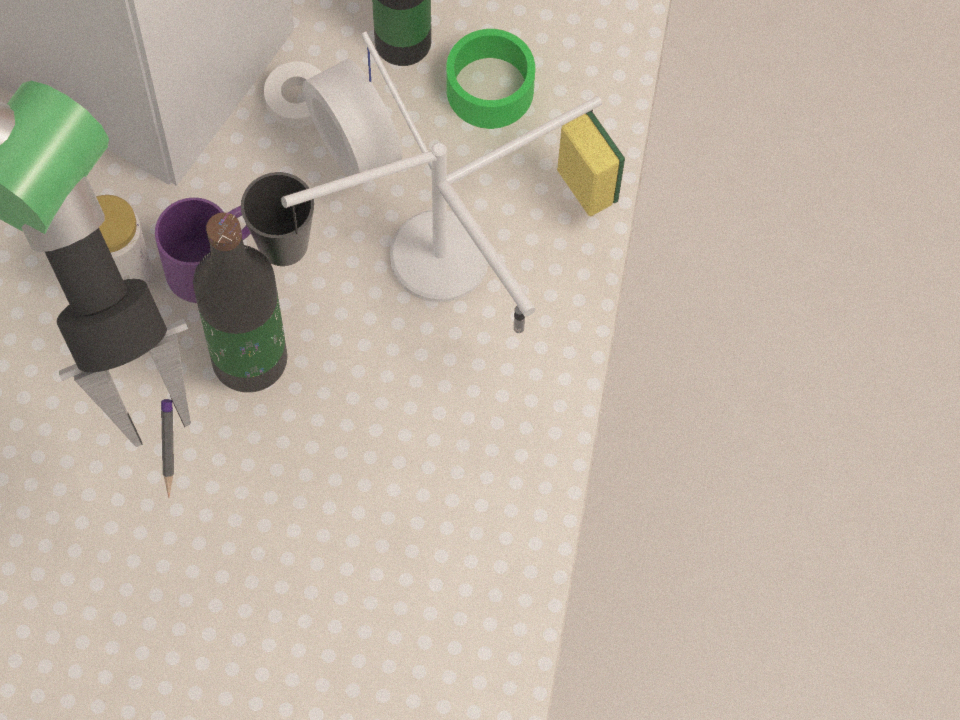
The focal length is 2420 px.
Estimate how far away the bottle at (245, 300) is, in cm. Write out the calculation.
Physical size ~ 7.5 cm
Endpoints: (199, 311), (277, 293)
Size in pixels = sqrt((277 - 199)**2 + (311 - 293)**2) = 80 px
Depth = focal length * physical size / size in pixels = 2420 * 7.5 / 80 = 226.9 cm
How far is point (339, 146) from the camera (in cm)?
243.6
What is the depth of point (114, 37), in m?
2.237
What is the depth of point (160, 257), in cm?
239.2
